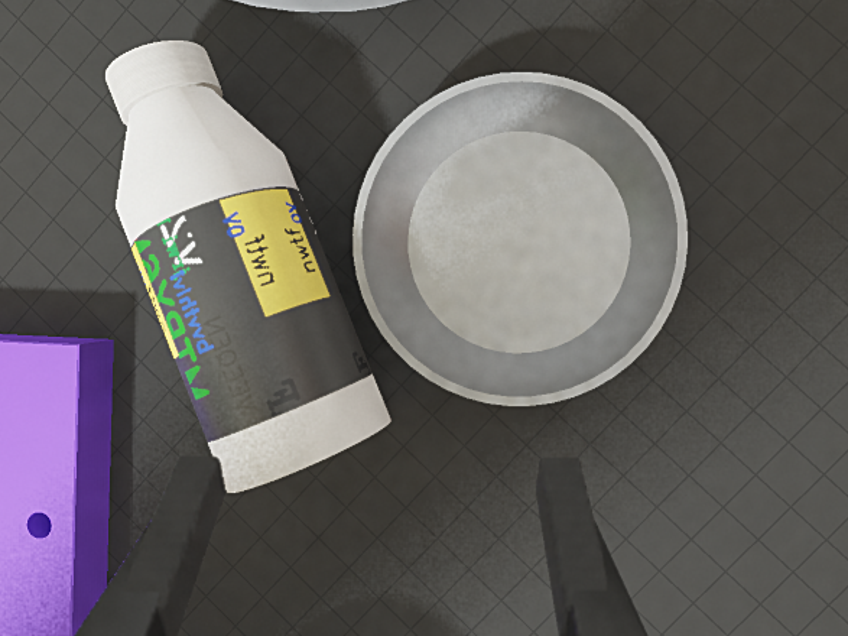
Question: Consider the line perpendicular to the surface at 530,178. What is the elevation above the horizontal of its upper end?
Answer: 90 deg

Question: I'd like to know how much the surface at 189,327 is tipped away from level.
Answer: 21 deg

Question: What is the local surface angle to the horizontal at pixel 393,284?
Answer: 52 deg

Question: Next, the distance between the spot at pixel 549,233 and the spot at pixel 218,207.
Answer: 9.7 centimeters

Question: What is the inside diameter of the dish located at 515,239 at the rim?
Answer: 9.1 centimeters

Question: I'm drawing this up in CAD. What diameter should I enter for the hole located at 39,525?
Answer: 0.9 centimeters

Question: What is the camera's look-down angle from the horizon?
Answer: 80 deg

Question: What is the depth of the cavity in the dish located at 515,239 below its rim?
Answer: 1.6 centimeters

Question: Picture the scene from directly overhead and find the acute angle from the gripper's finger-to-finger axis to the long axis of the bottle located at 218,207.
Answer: 67 deg

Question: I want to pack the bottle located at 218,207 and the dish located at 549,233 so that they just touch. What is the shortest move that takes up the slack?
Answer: 0.6 centimeters

